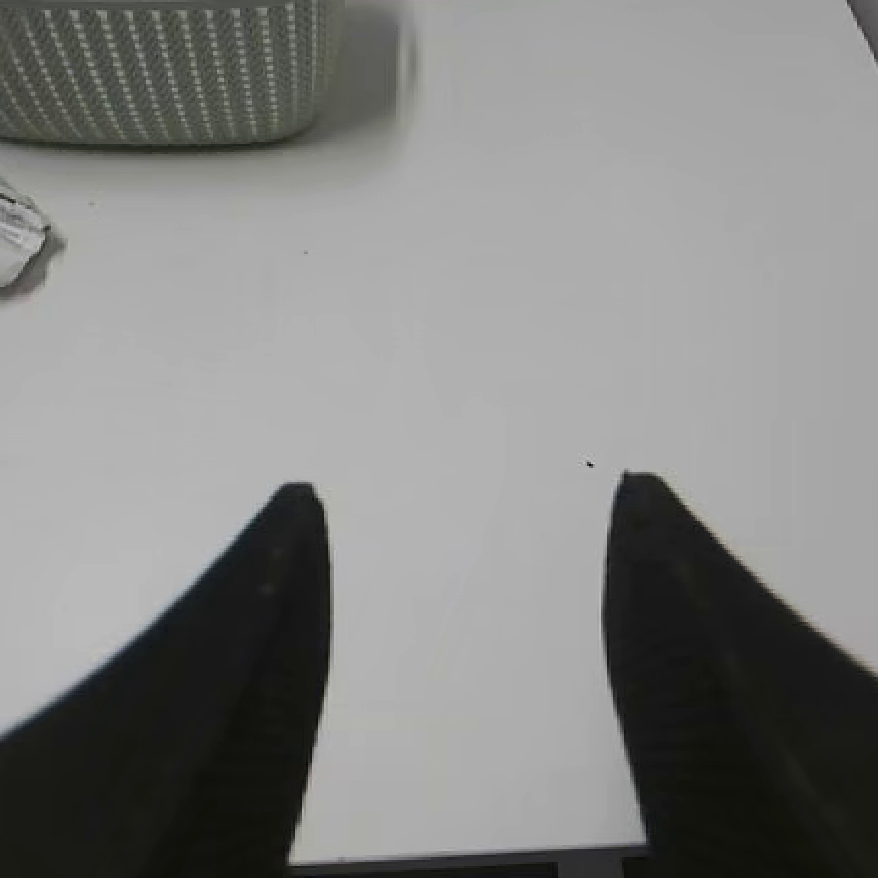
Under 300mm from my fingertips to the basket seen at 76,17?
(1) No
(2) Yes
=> 1
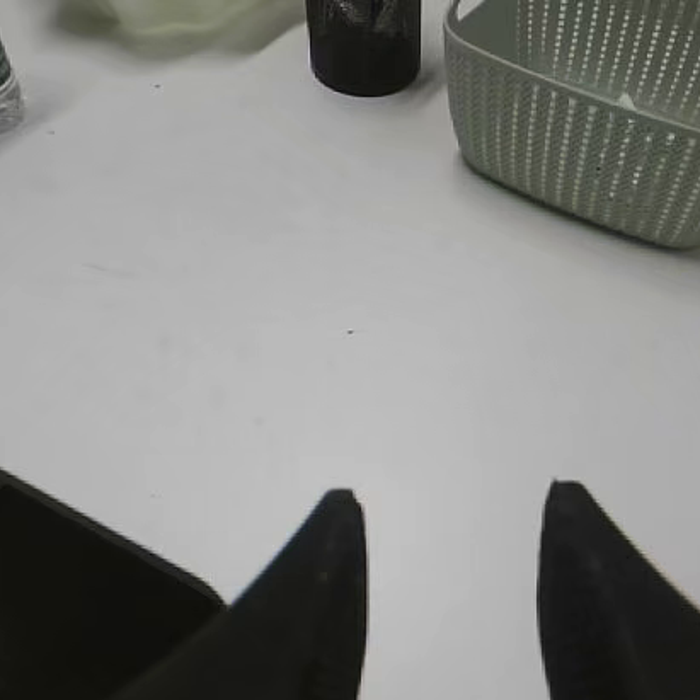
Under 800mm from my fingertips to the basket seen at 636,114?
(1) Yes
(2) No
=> 1
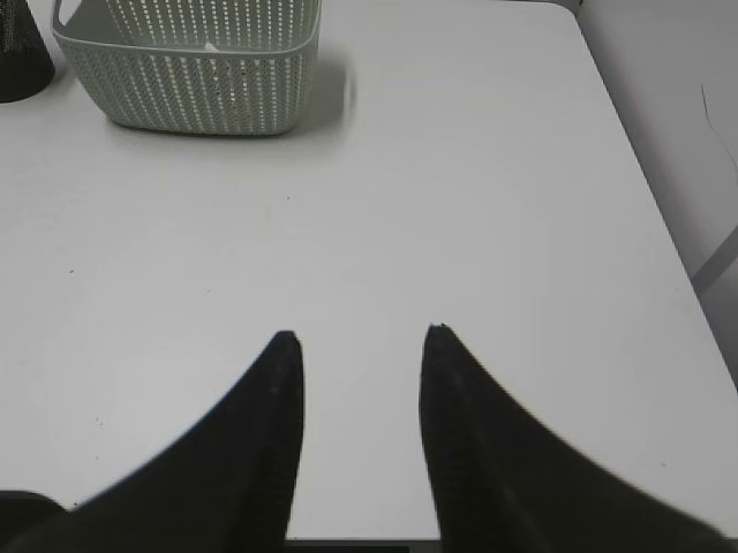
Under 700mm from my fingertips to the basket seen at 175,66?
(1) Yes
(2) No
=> 1
